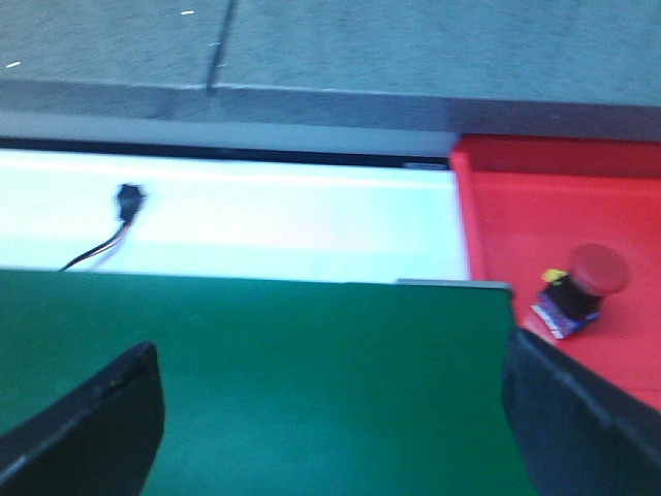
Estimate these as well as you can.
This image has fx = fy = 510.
**How much farther forward along the approach axis is the red button than the fingertips? Answer in a sentence.**
The gripper's remaining advance to be level with the red button is 211 mm.

**Say how far the tool tip is from the red tray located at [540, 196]. Answer in a sentence.**
The gap between the jaw tips and the red tray is about 413 mm.

**Which way is the red button, left or right of the gripper jaws? Answer in a sentence.**
Relative to the gripper, the red button is on the right.

